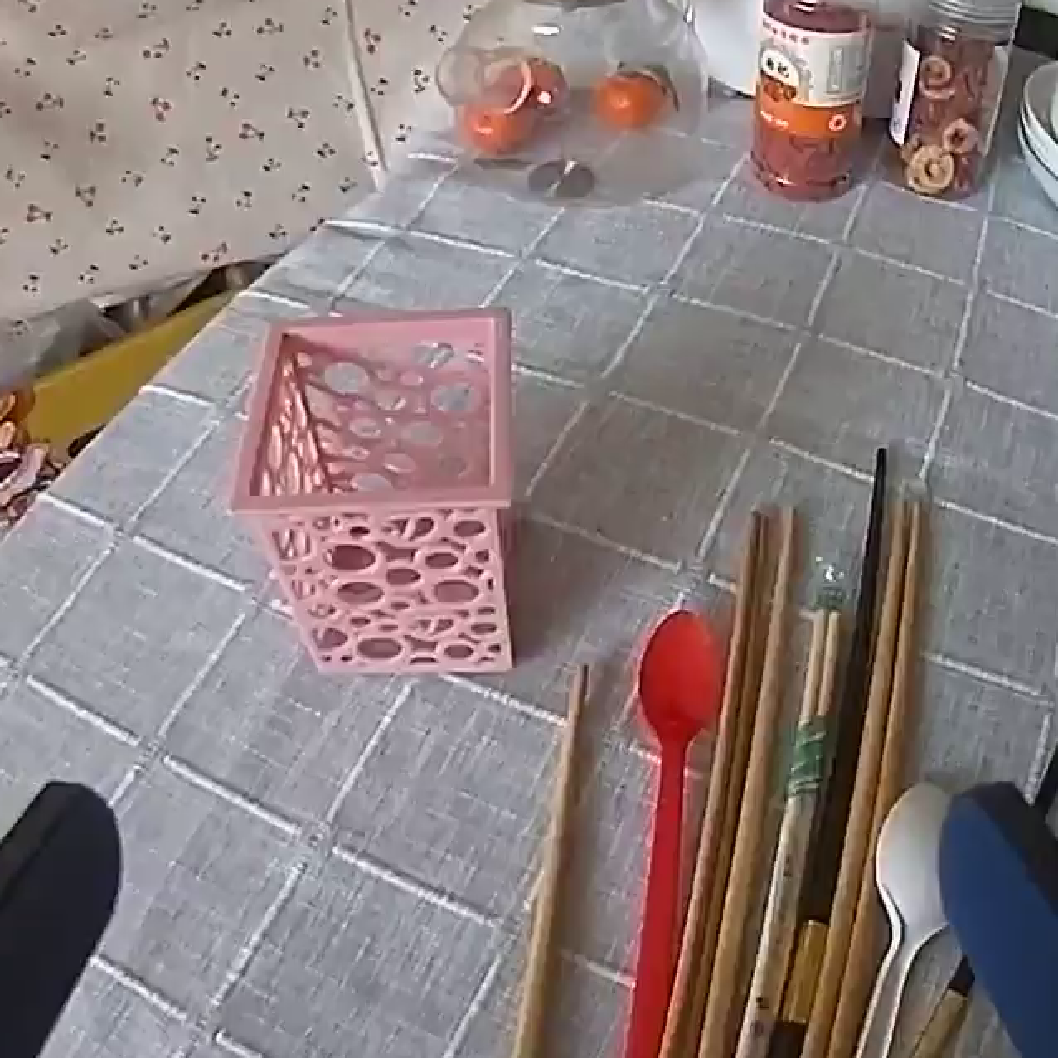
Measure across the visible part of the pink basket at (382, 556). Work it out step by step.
Physical size ≈ 11.8 cm
Edge pixels: (369, 317), (374, 672)
Apparent size = √((374 − 369)² + (672 − 317)²) = 355 px
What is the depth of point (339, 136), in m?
0.682
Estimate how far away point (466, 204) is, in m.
0.520
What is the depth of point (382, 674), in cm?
34.7
